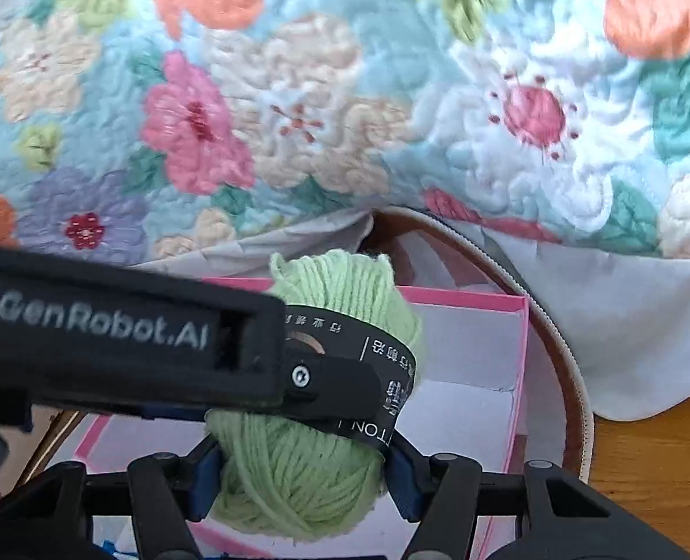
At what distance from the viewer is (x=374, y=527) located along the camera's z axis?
0.27 m

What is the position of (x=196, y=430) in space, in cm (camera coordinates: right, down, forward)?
(-13.9, 14.0, 37.2)

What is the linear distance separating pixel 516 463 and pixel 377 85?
27.9 cm

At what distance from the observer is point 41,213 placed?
38.6 centimetres

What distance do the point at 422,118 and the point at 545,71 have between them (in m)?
0.08

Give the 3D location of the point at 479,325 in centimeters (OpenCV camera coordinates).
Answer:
(9.6, 3.0, 29.6)

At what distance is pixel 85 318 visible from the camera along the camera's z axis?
2.25 inches

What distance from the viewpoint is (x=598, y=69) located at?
0.627 ft

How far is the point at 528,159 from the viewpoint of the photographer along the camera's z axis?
239 mm

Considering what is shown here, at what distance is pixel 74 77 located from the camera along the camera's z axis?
0.36 meters

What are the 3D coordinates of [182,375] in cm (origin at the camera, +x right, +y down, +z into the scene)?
(-2.6, 1.5, 6.6)

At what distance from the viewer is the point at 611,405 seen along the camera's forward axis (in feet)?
0.97

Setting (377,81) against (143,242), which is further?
(143,242)

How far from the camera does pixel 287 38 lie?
0.24m

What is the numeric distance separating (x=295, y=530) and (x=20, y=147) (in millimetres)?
457

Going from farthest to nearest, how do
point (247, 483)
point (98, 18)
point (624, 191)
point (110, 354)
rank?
point (98, 18) → point (624, 191) → point (247, 483) → point (110, 354)

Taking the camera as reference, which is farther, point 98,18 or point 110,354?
point 98,18

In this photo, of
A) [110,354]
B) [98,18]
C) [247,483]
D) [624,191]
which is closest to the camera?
[110,354]

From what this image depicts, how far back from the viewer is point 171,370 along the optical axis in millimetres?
65

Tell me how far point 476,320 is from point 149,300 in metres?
0.26

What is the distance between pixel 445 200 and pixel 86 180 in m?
0.35

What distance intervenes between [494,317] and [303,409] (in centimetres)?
21.0

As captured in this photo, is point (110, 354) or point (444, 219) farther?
point (444, 219)
